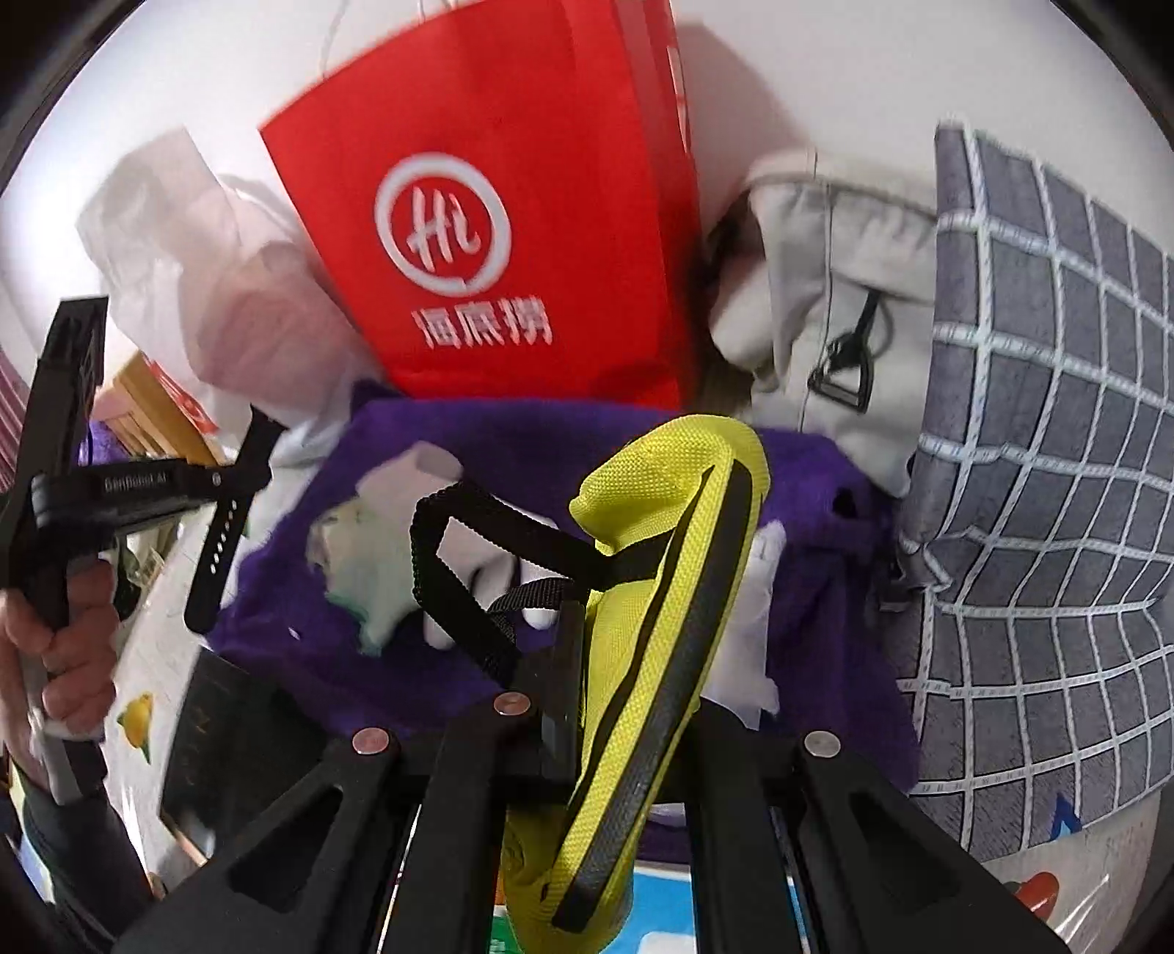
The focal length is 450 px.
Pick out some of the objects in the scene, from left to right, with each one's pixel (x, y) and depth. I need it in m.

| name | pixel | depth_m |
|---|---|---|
| red paper bag | [500, 197] | 0.176 |
| purple cloth | [830, 671] | 0.155 |

